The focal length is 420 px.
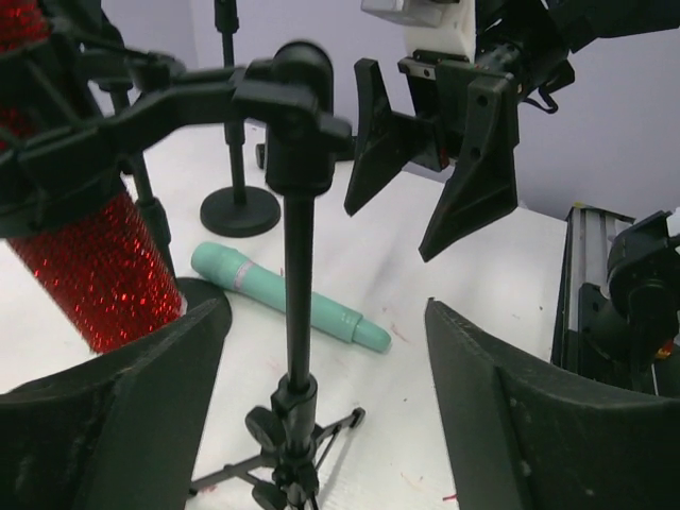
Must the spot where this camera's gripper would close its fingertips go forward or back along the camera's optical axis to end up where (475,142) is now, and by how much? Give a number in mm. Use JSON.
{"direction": "forward", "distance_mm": 112}

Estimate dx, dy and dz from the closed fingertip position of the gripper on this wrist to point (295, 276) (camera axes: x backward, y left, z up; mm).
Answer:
(-4, 11, 13)

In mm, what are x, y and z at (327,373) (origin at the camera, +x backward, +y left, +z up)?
(-401, 14, -109)

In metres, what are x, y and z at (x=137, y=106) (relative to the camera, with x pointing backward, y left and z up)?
(-0.103, 0.051, 0.038)

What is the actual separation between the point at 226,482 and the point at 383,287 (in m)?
0.265

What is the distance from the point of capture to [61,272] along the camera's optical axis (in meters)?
0.133

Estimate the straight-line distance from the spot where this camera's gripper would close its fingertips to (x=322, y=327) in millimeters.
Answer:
280

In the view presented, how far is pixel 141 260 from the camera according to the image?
0.488 ft

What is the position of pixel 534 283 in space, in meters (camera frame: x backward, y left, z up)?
(-0.528, -0.245, -0.029)

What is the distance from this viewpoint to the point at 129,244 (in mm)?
142

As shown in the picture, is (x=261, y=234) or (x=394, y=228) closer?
(x=261, y=234)

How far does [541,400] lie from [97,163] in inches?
4.19

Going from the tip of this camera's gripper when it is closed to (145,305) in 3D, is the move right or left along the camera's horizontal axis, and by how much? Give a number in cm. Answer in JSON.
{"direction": "left", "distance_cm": 6.7}

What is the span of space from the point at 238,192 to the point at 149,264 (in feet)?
1.385

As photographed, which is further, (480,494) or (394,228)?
(394,228)

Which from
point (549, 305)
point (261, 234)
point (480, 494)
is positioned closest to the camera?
point (480, 494)

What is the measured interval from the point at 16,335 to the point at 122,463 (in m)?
0.424

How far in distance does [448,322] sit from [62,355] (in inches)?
16.02

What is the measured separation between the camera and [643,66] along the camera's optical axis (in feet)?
1.773

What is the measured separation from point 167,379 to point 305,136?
2.69 inches

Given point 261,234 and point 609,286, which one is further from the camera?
point 261,234

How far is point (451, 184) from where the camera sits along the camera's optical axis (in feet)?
0.909

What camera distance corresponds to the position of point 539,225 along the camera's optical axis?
627 millimetres

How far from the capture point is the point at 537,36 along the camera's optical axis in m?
0.300

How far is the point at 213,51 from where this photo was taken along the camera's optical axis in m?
0.794

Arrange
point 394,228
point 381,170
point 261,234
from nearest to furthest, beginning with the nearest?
point 381,170
point 261,234
point 394,228

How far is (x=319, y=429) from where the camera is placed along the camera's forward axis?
263 millimetres
